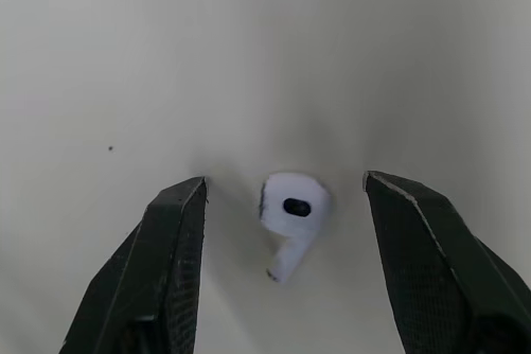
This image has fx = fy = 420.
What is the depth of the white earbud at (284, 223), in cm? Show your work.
Actual size ~ 1.6 cm
Endpoints: (259, 207), (311, 240)
Apparent size = sqrt((311 - 259)**2 + (240 - 207)**2) = 62 px
Distance = focal length * actual size / apparent size = 420 * 1.6 / 62 = 10.8 cm
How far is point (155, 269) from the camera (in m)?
0.067
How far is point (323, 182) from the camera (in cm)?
10.1
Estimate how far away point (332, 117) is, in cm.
9.6
